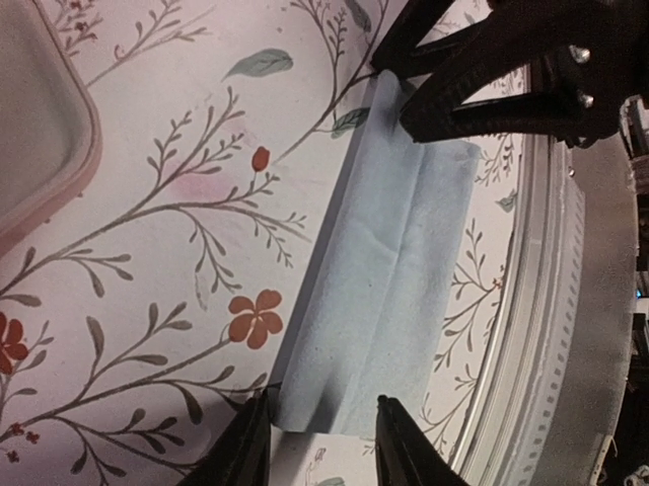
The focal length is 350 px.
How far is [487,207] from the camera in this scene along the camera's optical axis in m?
0.17

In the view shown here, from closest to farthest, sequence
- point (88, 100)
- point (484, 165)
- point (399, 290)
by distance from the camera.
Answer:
point (88, 100) → point (399, 290) → point (484, 165)

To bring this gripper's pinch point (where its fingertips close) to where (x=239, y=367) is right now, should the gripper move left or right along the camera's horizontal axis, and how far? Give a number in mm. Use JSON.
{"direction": "left", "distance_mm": 24}

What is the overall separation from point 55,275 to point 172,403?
4.7cm

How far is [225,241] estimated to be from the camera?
9.6cm

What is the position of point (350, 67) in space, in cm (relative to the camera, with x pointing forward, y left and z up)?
(12.6, -1.1, 6.8)

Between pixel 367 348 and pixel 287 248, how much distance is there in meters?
0.05

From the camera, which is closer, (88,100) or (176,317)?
(88,100)

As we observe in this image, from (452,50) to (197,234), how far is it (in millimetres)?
120

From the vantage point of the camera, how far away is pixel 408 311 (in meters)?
0.13

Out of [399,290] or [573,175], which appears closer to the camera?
[399,290]

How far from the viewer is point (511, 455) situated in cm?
16.7

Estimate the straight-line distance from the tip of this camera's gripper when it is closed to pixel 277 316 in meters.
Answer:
0.03

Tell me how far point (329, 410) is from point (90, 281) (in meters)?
0.08

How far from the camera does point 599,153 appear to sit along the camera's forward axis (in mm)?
331

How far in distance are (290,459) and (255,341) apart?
0.04 meters

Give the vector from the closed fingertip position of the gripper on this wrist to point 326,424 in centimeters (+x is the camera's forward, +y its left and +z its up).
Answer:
(1.2, -0.1, -1.2)

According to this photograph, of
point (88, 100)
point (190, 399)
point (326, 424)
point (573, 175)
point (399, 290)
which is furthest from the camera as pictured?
point (573, 175)

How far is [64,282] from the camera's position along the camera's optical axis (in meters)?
0.07

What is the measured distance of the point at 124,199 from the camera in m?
0.08

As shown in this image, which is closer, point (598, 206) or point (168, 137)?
point (168, 137)

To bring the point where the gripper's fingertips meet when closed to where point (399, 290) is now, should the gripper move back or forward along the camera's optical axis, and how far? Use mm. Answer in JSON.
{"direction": "forward", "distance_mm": 34}

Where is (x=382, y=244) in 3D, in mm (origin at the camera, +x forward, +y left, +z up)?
(125, -22, -2)

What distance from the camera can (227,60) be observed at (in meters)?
0.10

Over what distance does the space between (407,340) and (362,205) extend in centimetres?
5.5

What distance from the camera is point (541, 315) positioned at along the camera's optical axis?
0.19 meters

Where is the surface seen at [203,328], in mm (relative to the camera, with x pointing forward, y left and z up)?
(90, 33, -25)
